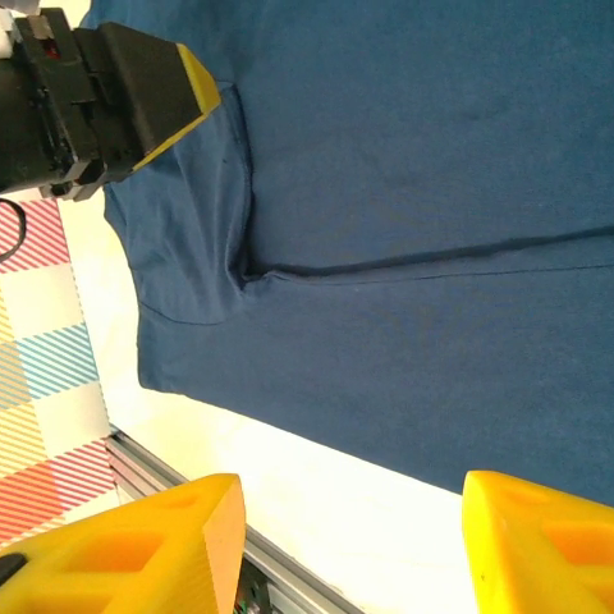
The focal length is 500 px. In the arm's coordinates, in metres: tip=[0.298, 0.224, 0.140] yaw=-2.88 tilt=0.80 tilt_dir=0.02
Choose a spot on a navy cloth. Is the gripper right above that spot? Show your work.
Navy cloth: pixel (449, 243)
Spot straight below the gripper: (605, 331)
Error right in the image ≈ -0.068 m
Error up in the image ≈ 0.024 m
Image right, in the arm's axes = (cos(yaw), sin(yaw)) = (cos(-2.88), sin(-2.88)) = (-0.966, -0.259)
Image up, in the arm's axes = (-sin(yaw), cos(yaw)) = (0.259, -0.966)
Move = error right × image right + error up × image up = -0.068 × (-0.966, -0.259) + 0.024 × (0.259, -0.966) = (0.072, -0.006) m
Goal = tip + move = (0.298, 0.224) + (0.072, -0.006) = (0.370, 0.218) m
Distance to move = √(0.072² + (-0.006)²) = 0.072 m
Lined up (within 0.02 m)? 0.072 ≥ 0.02, so no
